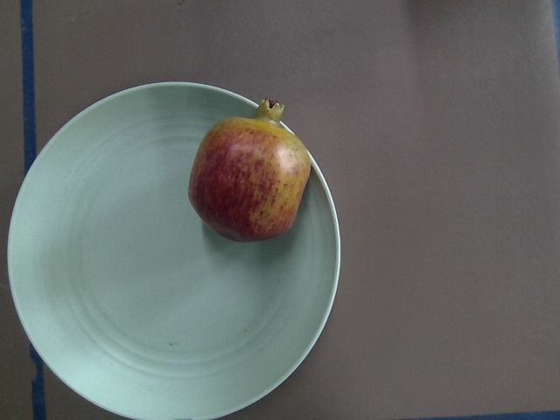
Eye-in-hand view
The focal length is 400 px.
**Question:** How far does the camera sit from the point at (336, 101)?
(1) 300 mm
(2) 825 mm
(3) 497 mm
**Answer:** (1) 300 mm

**Question:** How far is the point at (536, 129) from where the picture was taken?
(1) 531 mm
(2) 289 mm
**Answer:** (2) 289 mm

**Question:** Is the point at (535, 373) more distant from the camera than 210 mm?
(1) Yes
(2) No
**Answer:** (1) Yes

**Question:** How far away from the viewer does the point at (40, 388) sit?
(1) 576 mm
(2) 306 mm
**Answer:** (2) 306 mm

**Question:** The point at (64, 398) — depth?
(1) 304 mm
(2) 519 mm
**Answer:** (1) 304 mm

**Question:** From the camera, how far is the point at (144, 121)?
(1) 601 mm
(2) 296 mm
(3) 422 mm
**Answer:** (2) 296 mm

**Question:** What's the depth to the point at (454, 334)?
(1) 287 mm
(2) 530 mm
**Answer:** (1) 287 mm

**Question:** I'd like to know the distance between the point at (454, 334) and the point at (535, 373).
(1) 36 mm
(2) 61 mm
**Answer:** (2) 61 mm

